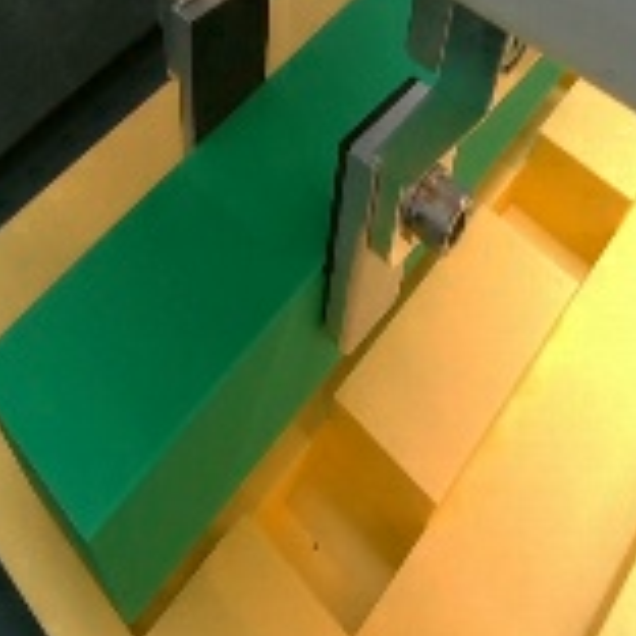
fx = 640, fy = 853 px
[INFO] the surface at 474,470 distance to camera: 171 mm
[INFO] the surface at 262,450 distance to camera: 145 mm
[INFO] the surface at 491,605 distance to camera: 156 mm
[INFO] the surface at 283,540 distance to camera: 174 mm
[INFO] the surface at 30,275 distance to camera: 174 mm
